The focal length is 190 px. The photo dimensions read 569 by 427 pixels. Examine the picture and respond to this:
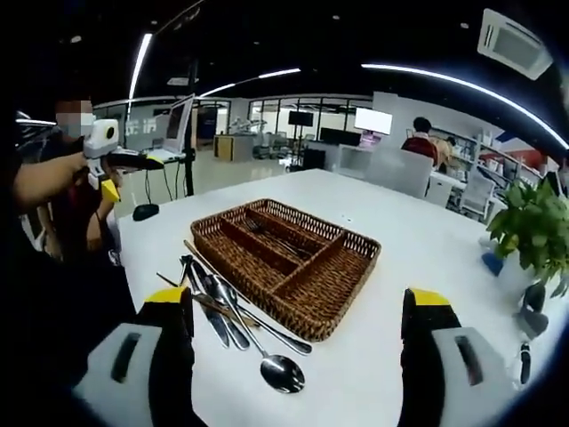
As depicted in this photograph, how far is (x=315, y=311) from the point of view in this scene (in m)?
0.260

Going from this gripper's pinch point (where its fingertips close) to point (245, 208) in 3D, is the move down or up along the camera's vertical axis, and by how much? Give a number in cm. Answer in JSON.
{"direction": "up", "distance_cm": 5.4}

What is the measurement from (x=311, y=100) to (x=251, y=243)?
19.361 feet

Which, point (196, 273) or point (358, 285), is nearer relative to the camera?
point (358, 285)

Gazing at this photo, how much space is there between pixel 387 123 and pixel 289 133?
3.622 meters

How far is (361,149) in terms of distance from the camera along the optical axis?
6.503 feet

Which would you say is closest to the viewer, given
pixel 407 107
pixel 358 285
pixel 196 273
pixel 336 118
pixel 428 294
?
pixel 428 294

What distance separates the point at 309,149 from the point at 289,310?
188.62 inches

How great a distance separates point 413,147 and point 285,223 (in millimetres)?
1887

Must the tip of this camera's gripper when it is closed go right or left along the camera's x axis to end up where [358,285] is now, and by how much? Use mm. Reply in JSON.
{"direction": "right", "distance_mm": 87}

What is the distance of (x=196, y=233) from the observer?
346mm

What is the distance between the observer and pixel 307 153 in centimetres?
473.5

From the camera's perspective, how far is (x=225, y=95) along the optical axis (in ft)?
18.062

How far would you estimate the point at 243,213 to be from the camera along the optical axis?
1.607 feet

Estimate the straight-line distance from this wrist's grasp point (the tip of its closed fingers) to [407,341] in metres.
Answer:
0.079

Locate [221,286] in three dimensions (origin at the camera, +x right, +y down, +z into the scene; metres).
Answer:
(-0.117, 0.126, 0.267)

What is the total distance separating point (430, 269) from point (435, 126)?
16.069 feet

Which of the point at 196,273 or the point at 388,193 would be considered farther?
the point at 388,193

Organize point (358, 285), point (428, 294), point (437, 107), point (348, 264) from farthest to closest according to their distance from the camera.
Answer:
point (437, 107), point (348, 264), point (358, 285), point (428, 294)

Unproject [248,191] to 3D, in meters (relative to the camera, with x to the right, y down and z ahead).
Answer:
(-0.188, -0.067, 0.744)

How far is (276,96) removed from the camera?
541.8cm

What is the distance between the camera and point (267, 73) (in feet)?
13.131

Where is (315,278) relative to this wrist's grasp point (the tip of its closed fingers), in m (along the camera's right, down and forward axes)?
(0.026, 0.075, 0.201)

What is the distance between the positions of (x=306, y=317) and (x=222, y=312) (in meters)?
0.130

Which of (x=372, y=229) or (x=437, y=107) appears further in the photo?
(x=437, y=107)

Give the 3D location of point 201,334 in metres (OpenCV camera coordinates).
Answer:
(-0.133, 0.180, 0.197)

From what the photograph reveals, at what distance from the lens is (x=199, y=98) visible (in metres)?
4.839
